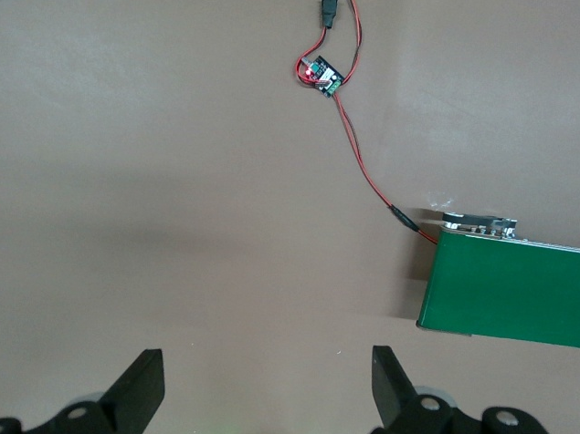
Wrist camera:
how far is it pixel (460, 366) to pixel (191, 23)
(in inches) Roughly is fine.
~28 in
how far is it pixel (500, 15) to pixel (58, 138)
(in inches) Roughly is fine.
~26 in
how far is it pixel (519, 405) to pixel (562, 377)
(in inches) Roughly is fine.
~4 in
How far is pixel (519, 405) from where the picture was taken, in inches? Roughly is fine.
~25 in
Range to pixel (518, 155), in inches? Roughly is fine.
~21 in
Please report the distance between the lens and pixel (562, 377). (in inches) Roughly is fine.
~24 in
